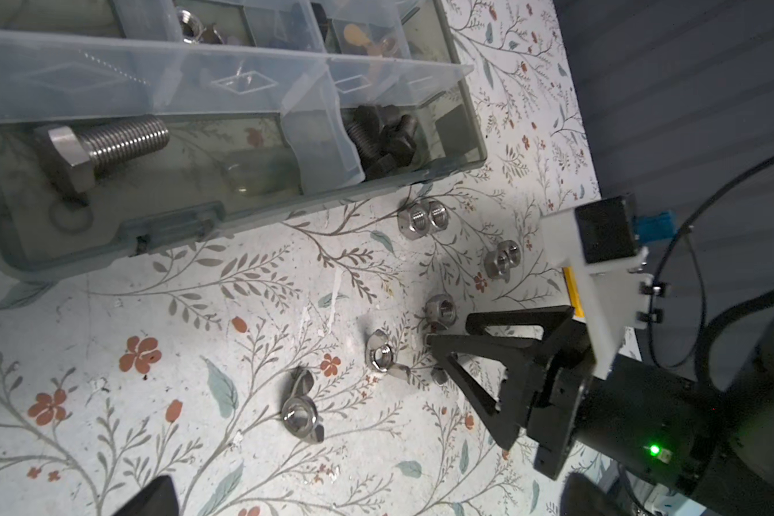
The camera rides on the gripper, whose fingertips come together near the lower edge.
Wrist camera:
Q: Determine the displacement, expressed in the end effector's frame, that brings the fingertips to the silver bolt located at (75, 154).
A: Left 113 mm; up 59 mm; forward 95 mm.
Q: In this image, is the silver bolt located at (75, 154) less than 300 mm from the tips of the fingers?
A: Yes.
